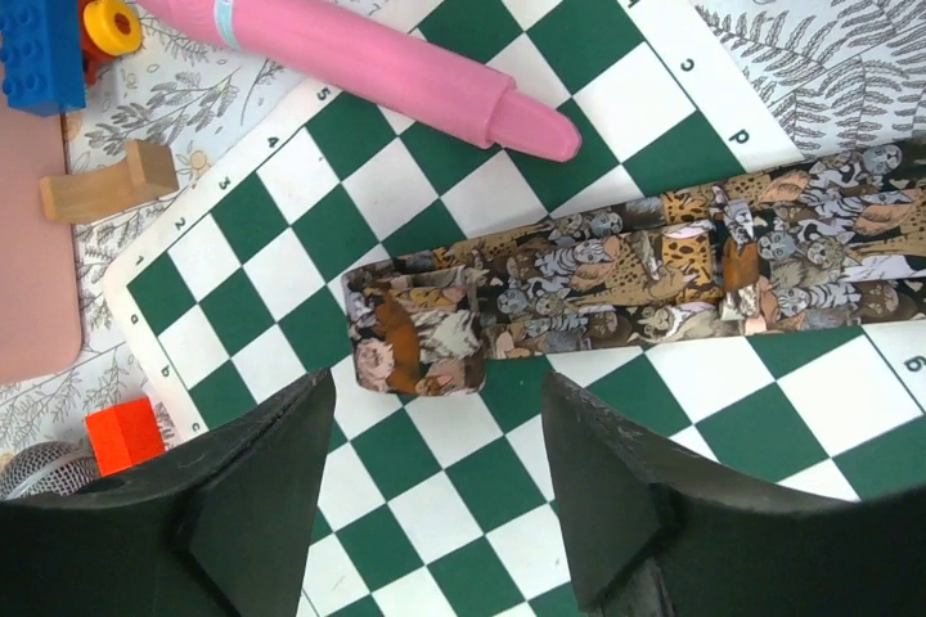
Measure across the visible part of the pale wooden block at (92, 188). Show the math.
Actual size: about 8.0 cm
Opposite edges: (43, 206), (172, 159)
Apparent size = sqrt((172 - 43)^2 + (206 - 159)^2) = 137 px
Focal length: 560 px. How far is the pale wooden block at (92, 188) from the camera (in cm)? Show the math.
Distance from the camera = focal length * actual size / apparent size = 560 * 8.0 / 137 = 32.7 cm
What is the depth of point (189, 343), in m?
0.32
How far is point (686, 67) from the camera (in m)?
0.23
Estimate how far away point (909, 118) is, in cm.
20.7
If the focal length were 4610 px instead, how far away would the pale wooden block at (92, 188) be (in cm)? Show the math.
Distance from the camera = focal length * actual size / apparent size = 4610 * 8.0 / 137 = 269.2 cm
